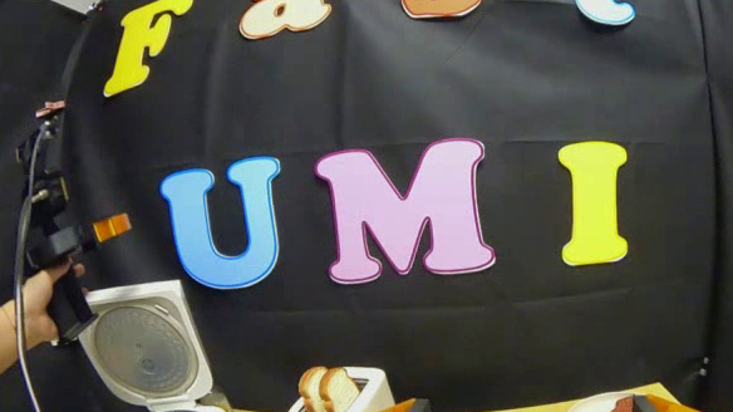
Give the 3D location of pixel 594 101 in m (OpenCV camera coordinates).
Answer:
(0.490, -0.280, 0.774)

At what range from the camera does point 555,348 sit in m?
0.77

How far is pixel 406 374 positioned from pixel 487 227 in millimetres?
419

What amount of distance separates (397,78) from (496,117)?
0.795ft

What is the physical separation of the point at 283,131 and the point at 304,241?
28.1 centimetres

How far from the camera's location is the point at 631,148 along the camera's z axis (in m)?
0.75

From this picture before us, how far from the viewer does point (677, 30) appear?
0.74 meters

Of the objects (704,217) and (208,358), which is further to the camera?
(208,358)

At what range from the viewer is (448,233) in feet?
2.71

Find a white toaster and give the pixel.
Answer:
[364,406]

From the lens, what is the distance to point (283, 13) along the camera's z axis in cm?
92.2

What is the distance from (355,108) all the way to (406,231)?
32.3 cm

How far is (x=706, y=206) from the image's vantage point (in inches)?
27.94

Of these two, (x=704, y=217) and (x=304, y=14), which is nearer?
(x=704, y=217)

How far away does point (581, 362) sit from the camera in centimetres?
75.2

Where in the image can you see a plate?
(594,411)

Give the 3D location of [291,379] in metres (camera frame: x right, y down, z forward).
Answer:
(-0.220, 0.462, 0.906)

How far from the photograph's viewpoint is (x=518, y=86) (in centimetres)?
81.0
